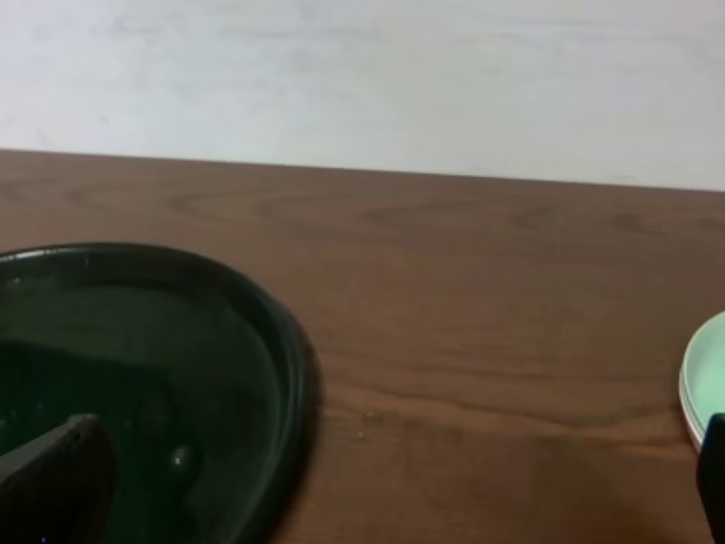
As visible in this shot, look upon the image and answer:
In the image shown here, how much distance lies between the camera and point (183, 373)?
0.370 metres

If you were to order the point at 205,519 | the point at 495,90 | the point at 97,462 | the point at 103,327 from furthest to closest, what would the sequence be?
the point at 495,90, the point at 103,327, the point at 205,519, the point at 97,462

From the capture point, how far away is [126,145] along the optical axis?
2.281 ft

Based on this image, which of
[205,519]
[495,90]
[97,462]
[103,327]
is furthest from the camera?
[495,90]

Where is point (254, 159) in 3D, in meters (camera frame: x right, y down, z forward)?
(-0.120, -0.127, 0.669)

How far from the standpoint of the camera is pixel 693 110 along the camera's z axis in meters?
0.537

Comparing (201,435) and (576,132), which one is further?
(576,132)

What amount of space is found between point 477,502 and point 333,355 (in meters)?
0.138

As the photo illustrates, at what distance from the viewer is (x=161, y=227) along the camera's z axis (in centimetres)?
55.5

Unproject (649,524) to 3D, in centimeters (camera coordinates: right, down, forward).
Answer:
(13.3, 11.7, 27.0)

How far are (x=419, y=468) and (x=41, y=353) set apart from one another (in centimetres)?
25.5

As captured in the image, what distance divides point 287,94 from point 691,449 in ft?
1.607

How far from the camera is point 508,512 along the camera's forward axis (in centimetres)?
28.1

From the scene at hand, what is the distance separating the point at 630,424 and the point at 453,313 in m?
0.140

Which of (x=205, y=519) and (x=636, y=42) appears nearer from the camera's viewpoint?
(x=205, y=519)

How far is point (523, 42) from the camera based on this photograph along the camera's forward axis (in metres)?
0.540

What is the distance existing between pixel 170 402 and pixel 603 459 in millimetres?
241

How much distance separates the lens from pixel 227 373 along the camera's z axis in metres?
0.368

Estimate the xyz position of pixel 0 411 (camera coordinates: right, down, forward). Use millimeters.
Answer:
(-206, 79, 352)

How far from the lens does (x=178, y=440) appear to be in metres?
0.326

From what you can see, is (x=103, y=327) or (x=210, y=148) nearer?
(x=103, y=327)

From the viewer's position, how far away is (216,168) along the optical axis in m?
0.677

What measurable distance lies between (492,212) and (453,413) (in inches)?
10.41
